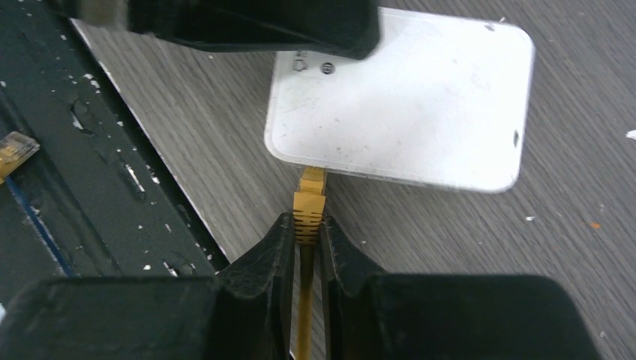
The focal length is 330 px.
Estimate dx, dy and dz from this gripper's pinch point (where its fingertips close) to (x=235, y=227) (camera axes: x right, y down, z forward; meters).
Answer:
(-0.034, 0.003, 0.003)

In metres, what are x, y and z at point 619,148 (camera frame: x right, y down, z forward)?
(0.142, -0.016, 0.149)

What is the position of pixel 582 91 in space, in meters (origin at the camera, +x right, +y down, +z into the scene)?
(0.126, -0.043, 0.151)

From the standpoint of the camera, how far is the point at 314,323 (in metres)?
0.149

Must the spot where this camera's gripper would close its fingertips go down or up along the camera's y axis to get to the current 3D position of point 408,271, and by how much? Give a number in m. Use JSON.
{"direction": "down", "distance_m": 0.022}

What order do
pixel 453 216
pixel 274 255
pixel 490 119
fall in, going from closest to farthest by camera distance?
1. pixel 274 255
2. pixel 490 119
3. pixel 453 216

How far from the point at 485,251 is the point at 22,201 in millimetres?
220

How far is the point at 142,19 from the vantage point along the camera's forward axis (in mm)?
73

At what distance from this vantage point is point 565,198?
14.9 centimetres

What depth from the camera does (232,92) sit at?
0.509 feet

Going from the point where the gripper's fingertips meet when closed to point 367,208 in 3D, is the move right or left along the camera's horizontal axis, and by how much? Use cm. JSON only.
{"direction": "right", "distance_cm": 2.8}

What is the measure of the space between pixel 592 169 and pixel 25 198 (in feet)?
0.882

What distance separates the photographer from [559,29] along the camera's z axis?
5.99 inches

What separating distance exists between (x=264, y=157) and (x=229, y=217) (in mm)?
33

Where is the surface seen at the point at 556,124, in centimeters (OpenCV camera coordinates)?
(11.4, -2.8, 15.1)

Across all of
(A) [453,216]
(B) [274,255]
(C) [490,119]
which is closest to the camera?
(B) [274,255]

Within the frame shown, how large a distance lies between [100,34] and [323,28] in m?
0.122

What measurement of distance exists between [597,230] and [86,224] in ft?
0.788

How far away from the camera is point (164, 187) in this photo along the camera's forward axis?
0.155 meters

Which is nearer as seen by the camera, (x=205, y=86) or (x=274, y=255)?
(x=274, y=255)

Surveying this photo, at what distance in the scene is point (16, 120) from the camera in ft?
0.512

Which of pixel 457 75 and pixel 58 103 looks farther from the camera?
pixel 58 103

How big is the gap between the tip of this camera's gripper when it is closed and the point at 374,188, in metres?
0.035

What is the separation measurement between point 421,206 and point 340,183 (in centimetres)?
3.9

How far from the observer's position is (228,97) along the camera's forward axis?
0.155m

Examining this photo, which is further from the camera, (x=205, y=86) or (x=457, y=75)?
(x=205, y=86)

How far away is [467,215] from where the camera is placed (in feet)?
0.493
